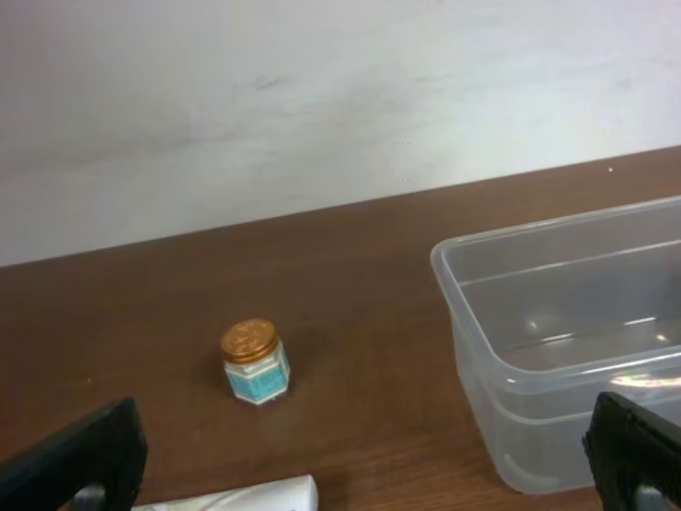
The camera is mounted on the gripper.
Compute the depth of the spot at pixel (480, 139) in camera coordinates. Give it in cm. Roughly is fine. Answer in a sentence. The distance from the camera to the spot at pixel (480, 139) comes out to 59 cm.
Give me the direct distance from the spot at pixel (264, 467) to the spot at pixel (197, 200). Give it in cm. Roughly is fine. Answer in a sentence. The direct distance between the spot at pixel (264, 467) and the spot at pixel (197, 200) works out to 40 cm.
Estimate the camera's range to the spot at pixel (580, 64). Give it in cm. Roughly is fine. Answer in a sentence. The camera is separated from the spot at pixel (580, 64) by 56 cm.
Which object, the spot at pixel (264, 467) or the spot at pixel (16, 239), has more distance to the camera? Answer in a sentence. Of the spot at pixel (264, 467) and the spot at pixel (16, 239), the more remote from the camera is the spot at pixel (16, 239).
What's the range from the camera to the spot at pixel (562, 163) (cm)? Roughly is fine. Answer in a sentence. Looking through the camera, the spot at pixel (562, 163) is about 62 cm away.
